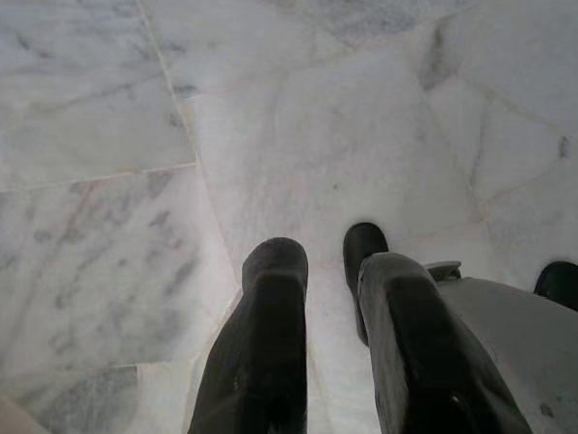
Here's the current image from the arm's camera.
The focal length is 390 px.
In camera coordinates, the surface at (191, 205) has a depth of 61.6 cm.
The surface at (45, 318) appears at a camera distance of 63.7 cm.
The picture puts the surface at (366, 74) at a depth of 59.7 cm.
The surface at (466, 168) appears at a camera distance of 59.1 cm.
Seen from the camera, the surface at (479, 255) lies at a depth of 59.1 cm.
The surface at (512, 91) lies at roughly 58.4 cm from the camera.
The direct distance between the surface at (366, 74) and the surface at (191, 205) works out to 33.8 cm.
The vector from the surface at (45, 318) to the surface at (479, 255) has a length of 69.6 cm.
